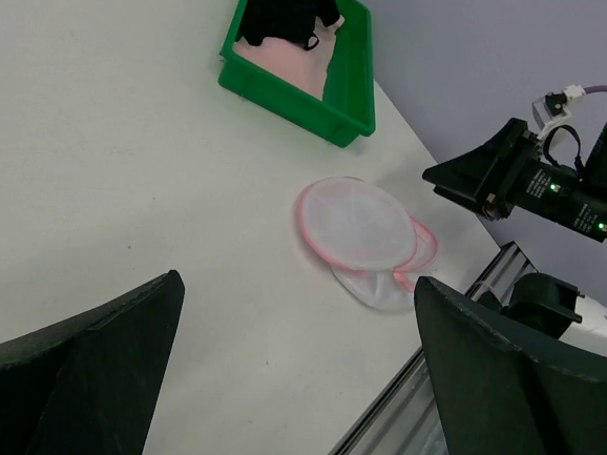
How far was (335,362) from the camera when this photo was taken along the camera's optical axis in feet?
1.531

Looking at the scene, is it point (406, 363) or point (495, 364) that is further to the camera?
point (406, 363)

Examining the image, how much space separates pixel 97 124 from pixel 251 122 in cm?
20.2

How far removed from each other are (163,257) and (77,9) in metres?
0.339

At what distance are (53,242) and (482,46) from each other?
72.5 centimetres

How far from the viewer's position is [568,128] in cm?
46.2

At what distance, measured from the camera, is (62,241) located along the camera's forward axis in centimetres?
37.5

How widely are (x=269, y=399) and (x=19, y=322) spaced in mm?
229

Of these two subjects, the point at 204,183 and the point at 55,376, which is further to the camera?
the point at 204,183

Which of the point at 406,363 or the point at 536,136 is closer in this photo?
the point at 536,136

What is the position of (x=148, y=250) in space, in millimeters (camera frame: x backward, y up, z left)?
(-413, -23, 155)

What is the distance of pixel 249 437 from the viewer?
379 mm

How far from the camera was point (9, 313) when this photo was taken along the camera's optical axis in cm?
32.9

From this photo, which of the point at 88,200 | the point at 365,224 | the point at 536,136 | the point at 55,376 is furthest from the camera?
the point at 365,224

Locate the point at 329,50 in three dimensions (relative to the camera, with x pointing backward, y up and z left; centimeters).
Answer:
(-76.3, 32.7, -4.8)

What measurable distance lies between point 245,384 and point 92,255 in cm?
18.8

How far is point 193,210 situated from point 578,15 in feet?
2.110

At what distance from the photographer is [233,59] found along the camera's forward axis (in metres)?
0.533

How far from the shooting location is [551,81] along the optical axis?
66.9 cm

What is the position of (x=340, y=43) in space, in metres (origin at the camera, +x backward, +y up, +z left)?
(-0.816, 0.365, -0.074)

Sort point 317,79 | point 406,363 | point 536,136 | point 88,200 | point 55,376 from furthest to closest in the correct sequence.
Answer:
1. point 317,79
2. point 406,363
3. point 536,136
4. point 88,200
5. point 55,376

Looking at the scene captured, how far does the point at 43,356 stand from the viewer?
77 mm

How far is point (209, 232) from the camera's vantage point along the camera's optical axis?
0.459m
